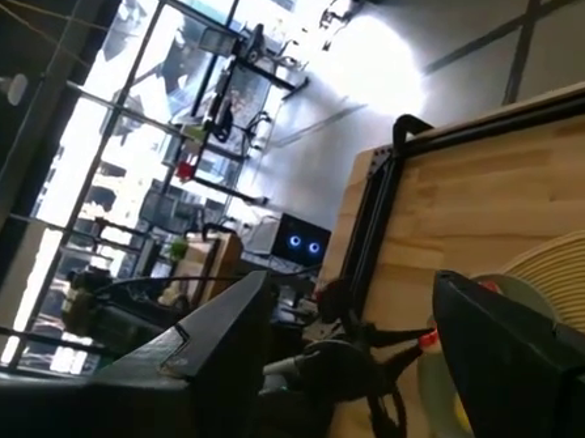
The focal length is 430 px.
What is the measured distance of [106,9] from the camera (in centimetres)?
412.2

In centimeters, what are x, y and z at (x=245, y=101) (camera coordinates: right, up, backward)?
(-49.2, 125.8, -459.2)

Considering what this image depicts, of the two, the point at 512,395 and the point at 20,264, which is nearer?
the point at 512,395

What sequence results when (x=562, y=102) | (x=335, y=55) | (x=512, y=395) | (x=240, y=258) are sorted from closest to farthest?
(x=512, y=395)
(x=562, y=102)
(x=240, y=258)
(x=335, y=55)

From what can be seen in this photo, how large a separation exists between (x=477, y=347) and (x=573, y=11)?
204.3 cm

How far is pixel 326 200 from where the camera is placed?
10.329 ft

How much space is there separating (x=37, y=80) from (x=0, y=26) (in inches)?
21.18

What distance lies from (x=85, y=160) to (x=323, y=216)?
2.250 m

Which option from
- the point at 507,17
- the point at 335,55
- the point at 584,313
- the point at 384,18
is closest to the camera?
the point at 584,313

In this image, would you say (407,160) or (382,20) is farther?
(382,20)

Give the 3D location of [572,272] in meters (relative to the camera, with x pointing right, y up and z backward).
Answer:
(0.263, -0.050, -0.380)

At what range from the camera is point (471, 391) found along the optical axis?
86mm

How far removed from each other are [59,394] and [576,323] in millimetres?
431

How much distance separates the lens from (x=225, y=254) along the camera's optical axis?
1596 millimetres

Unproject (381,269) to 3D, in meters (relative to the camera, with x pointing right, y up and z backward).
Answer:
(0.143, -0.081, -0.671)

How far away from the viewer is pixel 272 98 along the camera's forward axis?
4761mm

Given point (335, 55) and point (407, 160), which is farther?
point (335, 55)

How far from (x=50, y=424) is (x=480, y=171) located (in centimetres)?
57.7

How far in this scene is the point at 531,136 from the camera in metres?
0.484

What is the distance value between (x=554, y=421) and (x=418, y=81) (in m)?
2.735

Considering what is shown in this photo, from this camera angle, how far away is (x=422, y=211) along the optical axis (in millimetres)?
628

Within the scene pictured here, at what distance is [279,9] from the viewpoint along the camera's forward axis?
4.616m

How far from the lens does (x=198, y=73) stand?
4.333 metres
